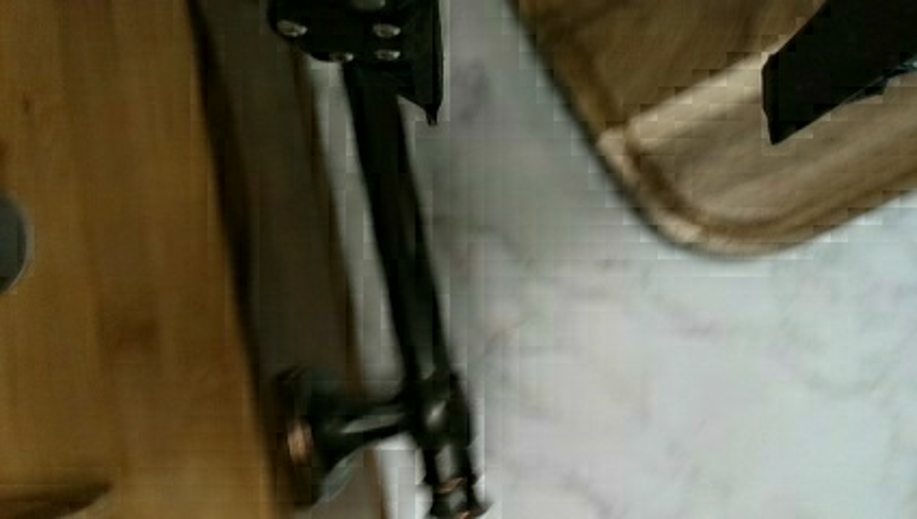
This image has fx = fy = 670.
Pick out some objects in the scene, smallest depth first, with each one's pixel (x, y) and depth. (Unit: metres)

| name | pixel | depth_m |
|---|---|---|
| black metal handle | [418, 411] | 0.250 |
| wooden tray | [667, 91] | 0.318 |

